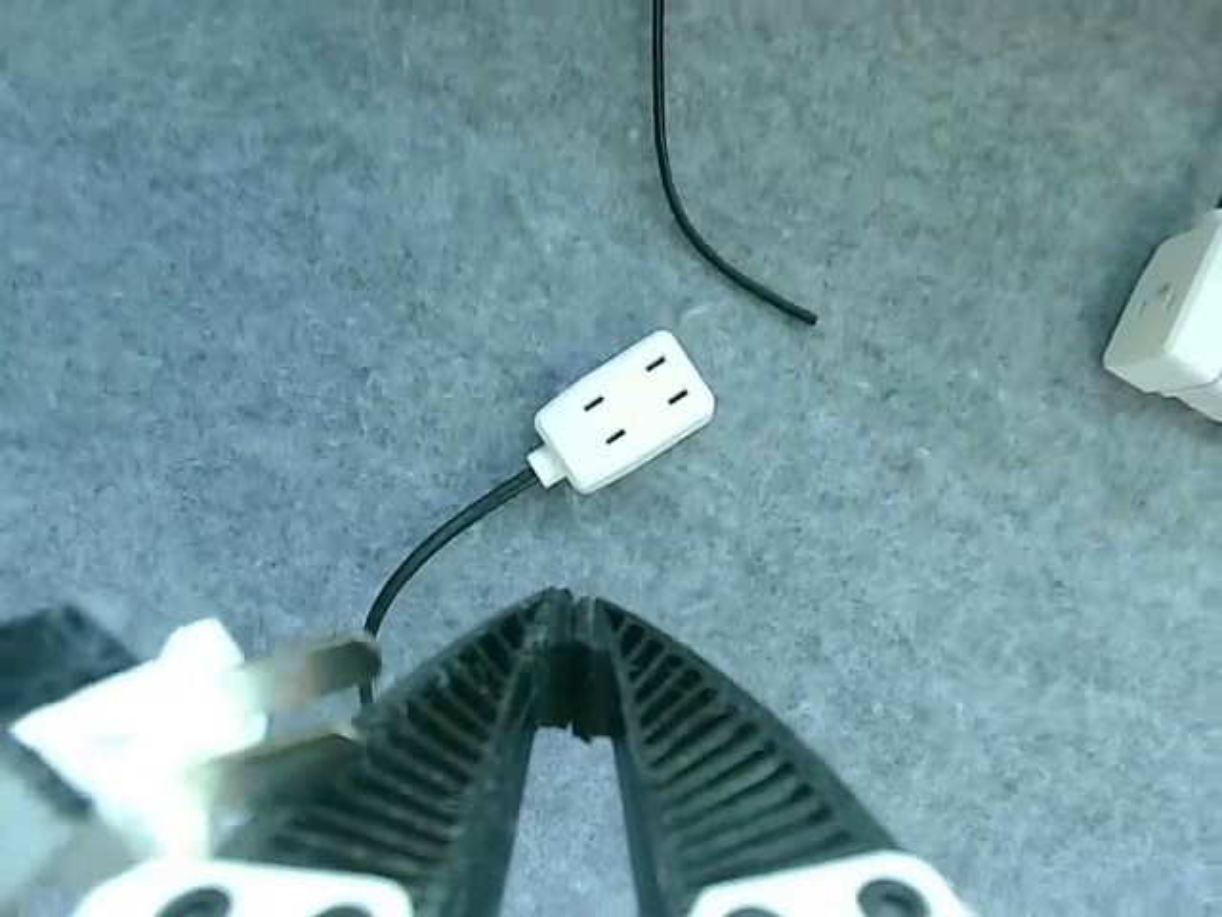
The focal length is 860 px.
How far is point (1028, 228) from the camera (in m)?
0.29
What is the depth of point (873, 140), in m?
0.29
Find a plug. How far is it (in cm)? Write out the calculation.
Pixel: (646, 400)
Opposite edges: (535, 470), (693, 369)
Size in the image = sqrt((693 - 535)^2 + (470 - 369)^2) = 188 px
Physical size ≈ 5.7 cm
Depth = focal length * physical size / size in the image = 860 * 5.7 / 188 = 26.1 cm
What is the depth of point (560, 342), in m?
0.28
